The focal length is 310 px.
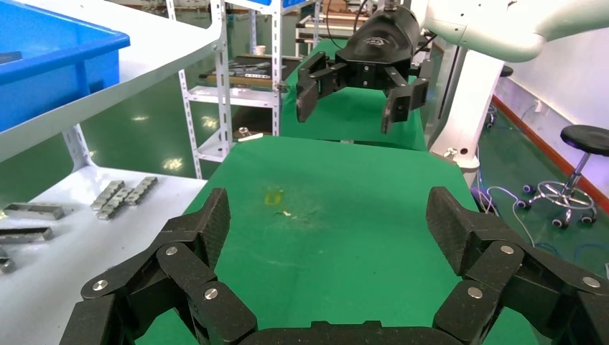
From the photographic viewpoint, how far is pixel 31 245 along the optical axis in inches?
26.30

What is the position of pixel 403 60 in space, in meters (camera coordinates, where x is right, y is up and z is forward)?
(0.107, 0.125, 0.336)

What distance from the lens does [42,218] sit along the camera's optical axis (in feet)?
2.41

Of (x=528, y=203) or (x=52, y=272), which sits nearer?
(x=52, y=272)

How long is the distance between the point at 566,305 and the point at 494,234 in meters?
0.03

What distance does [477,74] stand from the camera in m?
1.79

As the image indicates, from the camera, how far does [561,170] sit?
9.208 feet

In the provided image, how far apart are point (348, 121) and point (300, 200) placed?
0.89 m

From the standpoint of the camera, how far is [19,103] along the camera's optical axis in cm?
29.0

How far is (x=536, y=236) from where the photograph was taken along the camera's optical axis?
2058 mm

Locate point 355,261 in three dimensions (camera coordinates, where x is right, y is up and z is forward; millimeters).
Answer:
(87, -147, 537)

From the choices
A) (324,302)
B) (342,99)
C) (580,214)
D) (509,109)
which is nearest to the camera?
(324,302)

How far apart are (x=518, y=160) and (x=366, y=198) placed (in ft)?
9.56

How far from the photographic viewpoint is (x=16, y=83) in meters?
0.28

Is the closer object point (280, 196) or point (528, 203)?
point (280, 196)

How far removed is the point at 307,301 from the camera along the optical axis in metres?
0.47

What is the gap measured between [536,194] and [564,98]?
1.18 metres

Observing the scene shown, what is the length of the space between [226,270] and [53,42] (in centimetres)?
39.5

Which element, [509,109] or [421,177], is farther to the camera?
[509,109]

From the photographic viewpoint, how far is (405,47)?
0.34 m

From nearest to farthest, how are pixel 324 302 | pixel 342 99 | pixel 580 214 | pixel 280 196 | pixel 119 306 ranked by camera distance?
1. pixel 119 306
2. pixel 324 302
3. pixel 280 196
4. pixel 342 99
5. pixel 580 214

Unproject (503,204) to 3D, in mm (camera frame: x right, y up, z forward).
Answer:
(1493, -211, 2333)

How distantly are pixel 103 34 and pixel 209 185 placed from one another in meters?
0.37
